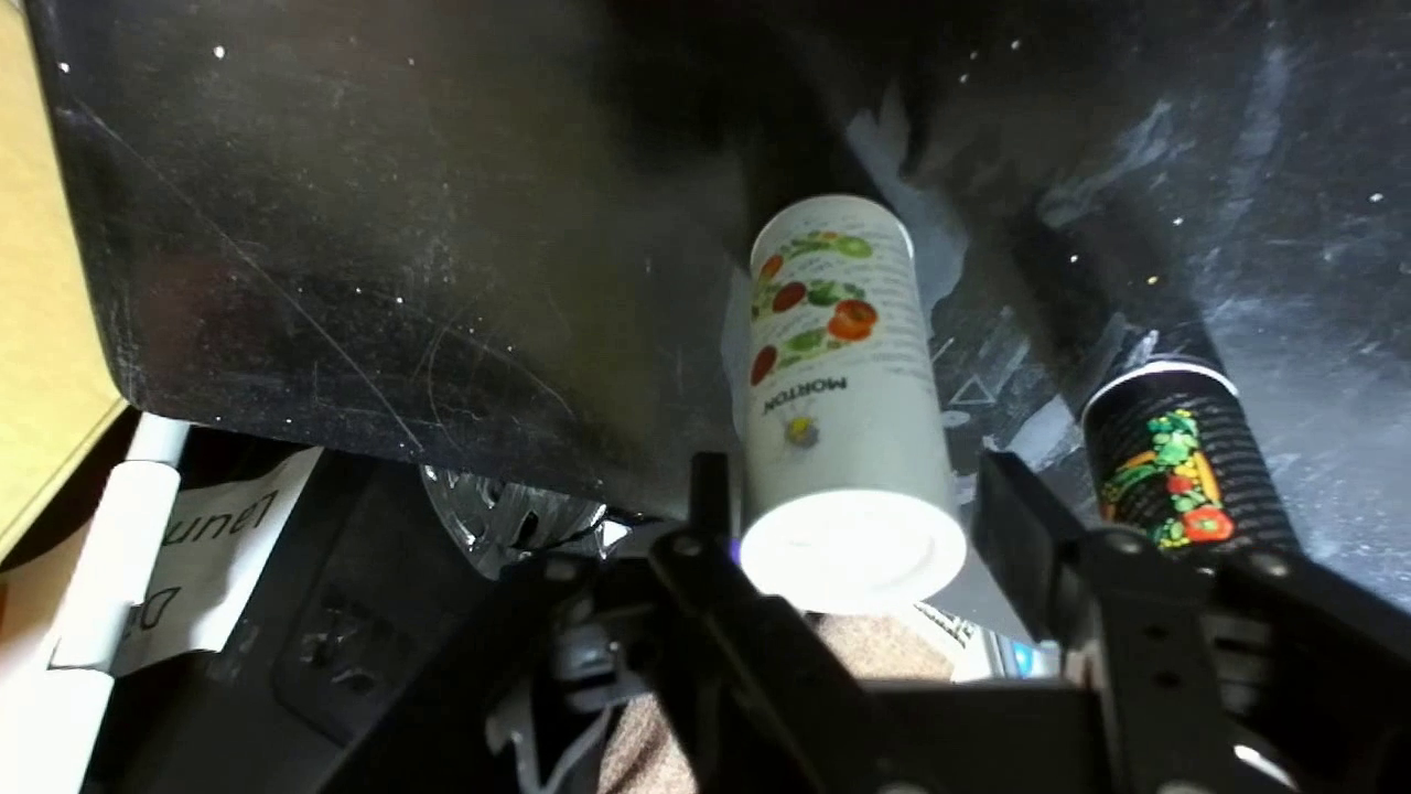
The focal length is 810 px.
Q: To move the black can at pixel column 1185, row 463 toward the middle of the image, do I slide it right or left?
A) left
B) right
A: A
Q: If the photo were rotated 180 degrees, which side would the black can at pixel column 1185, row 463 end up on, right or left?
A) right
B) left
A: B
